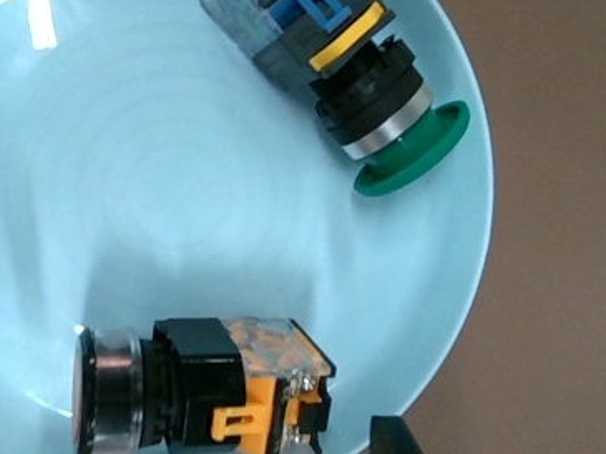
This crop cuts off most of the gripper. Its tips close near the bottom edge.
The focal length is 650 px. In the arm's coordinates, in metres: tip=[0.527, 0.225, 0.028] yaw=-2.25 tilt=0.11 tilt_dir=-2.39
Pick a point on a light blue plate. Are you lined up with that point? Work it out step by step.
Light blue plate: at (62, 157)
Where the gripper would land: (183, 431)
Error right in the picture ≈ -0.032 m
Error up in the picture ≈ 0.069 m
Picture right, in the arm's axes = (cos(yaw), sin(yaw)) = (cos(-2.25), sin(-2.25)) = (-0.628, -0.778)
Picture up, in the arm's axes = (-sin(yaw), cos(yaw)) = (0.778, -0.628)
Move = error right × picture right + error up × picture up = -0.032 × (-0.628, -0.778) + 0.069 × (0.778, -0.628) = (0.074, -0.018) m
Target = tip + move = (0.527, 0.225) + (0.074, -0.018) = (0.601, 0.207) m
Distance to move = √(0.074² + (-0.018)²) = 0.076 m
Lined up (within 0.02 m)? 0.076 ≥ 0.02, so no
